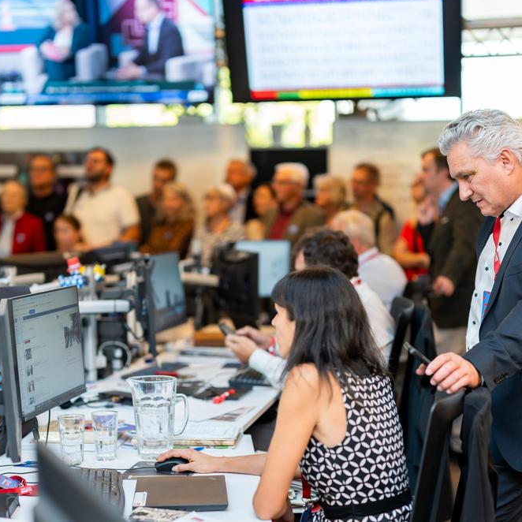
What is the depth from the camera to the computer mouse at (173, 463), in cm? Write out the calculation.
Opposite edges: (155, 470), (187, 460)
True size across the line of sight ≈ 8.8 cm
Size in the image = √((187 - 155)² + (470 - 460)²) = 34 px
Focal length ≈ 930 px
Depth = focal length × true size / size in the image = 930 × 8.8 / 34 = 240.7 cm
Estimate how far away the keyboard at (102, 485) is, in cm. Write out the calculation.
Opposite edges: (74, 468), (122, 513)
True size across the line of sight ≈ 15.6 cm
Size in the image = √((122 - 74)² + (513 - 468)²) = 66 px
Depth = focal length × true size / size in the image = 930 × 15.6 / 66 = 219.8 cm
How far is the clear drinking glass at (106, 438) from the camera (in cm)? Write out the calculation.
Opposite edges: (104, 410), (107, 460)
True size across the line of sight ≈ 13.8 cm
Size in the image = √((107 - 104)² + (460 - 410)²) = 50 px
Depth = focal length × true size / size in the image = 930 × 13.8 / 50 = 256.7 cm
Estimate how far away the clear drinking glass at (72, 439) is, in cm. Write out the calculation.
Opposite edges: (70, 413), (74, 466)
True size across the line of sight ≈ 14.2 cm
Size in the image = √((74 - 70)² + (466 - 413)²) = 53 px
Depth = focal length × true size / size in the image = 930 × 14.2 / 53 = 249.2 cm
